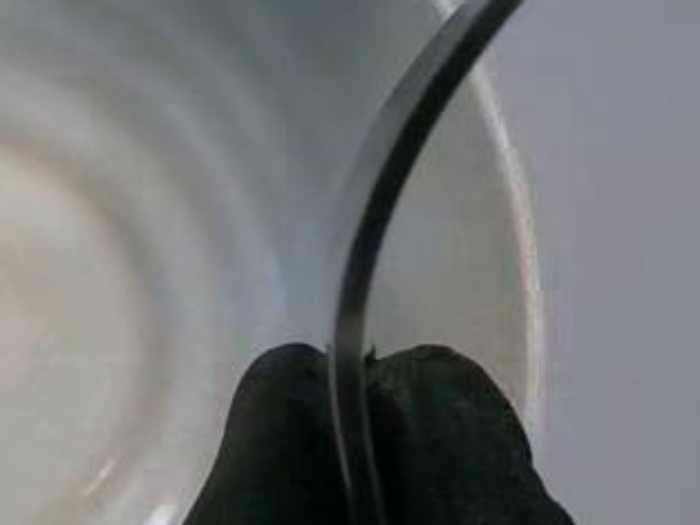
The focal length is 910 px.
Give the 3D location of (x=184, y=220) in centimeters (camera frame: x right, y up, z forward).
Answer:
(-3.0, 0.7, 16.2)

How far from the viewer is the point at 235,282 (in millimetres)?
163

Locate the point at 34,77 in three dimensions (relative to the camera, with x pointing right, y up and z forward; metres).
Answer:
(-0.055, 0.032, 0.156)

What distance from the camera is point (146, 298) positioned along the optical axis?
0.520ft

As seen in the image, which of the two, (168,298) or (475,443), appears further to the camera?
(168,298)

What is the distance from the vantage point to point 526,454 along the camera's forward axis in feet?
0.25

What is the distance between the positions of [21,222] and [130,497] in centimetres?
5.1

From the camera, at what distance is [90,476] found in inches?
6.03

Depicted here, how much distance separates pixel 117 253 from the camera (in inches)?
6.20

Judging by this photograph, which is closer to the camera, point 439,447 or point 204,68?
point 439,447

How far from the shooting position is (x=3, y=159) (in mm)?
153

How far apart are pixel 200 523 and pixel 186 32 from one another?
112 millimetres

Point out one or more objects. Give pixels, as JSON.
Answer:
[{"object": "fork", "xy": [432, 79]}]

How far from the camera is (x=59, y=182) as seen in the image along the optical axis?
0.16m

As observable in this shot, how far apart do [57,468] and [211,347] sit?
0.03 metres

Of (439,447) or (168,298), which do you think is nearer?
(439,447)

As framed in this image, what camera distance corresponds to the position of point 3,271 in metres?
0.15
